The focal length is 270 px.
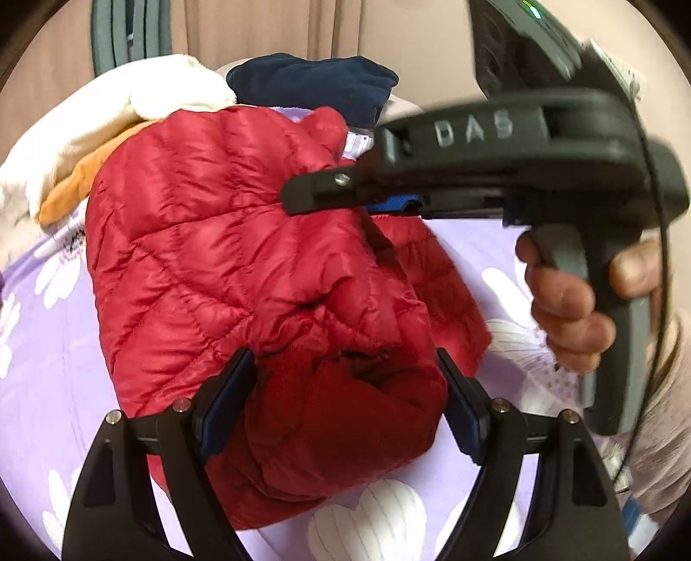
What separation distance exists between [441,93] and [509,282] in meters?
0.973

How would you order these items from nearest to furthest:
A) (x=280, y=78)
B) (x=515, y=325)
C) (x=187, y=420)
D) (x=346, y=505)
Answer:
1. (x=187, y=420)
2. (x=346, y=505)
3. (x=515, y=325)
4. (x=280, y=78)

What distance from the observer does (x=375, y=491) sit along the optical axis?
0.147 meters

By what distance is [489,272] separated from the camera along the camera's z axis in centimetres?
28.0

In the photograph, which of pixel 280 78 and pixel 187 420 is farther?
pixel 280 78

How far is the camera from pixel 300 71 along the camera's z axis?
377 mm

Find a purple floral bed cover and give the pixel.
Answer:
(47,371)

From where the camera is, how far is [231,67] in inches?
16.11

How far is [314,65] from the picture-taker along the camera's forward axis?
38.9 centimetres

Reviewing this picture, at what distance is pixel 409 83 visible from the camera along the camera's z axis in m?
0.918

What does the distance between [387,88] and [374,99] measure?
0.060 meters

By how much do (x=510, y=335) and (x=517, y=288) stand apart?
0.248ft

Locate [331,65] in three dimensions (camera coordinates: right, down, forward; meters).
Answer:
(-0.029, -0.431, 0.397)

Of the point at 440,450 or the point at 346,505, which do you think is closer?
the point at 346,505

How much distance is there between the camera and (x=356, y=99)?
1.282 ft

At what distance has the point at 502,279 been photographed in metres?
0.275

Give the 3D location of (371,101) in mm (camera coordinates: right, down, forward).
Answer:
(44, -324, 393)

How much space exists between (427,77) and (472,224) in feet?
3.093
